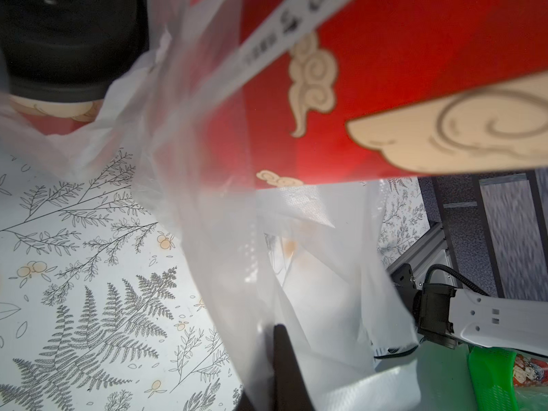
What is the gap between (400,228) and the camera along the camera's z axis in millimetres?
534

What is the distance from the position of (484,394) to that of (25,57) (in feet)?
3.229

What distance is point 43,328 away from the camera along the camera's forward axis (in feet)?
0.665

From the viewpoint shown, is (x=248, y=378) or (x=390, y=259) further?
(x=390, y=259)

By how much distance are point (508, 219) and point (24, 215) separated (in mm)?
831

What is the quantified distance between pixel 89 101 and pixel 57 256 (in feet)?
0.604

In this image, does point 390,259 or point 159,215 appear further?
point 390,259

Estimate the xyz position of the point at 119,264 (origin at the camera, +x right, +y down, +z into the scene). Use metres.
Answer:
(-0.161, 0.058, 0.238)

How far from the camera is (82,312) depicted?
219 millimetres

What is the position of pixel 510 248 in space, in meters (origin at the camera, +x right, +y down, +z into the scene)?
(0.554, 0.093, 0.551)

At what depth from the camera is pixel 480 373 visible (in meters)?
0.617

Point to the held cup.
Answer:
[382, 89]

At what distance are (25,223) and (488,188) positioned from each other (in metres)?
0.803

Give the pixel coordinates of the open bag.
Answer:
(312,256)

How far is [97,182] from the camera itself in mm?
232

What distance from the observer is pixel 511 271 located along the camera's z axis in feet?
1.849

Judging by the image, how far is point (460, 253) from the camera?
2.098 feet

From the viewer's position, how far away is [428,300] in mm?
390

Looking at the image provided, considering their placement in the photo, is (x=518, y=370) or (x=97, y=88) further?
(x=518, y=370)
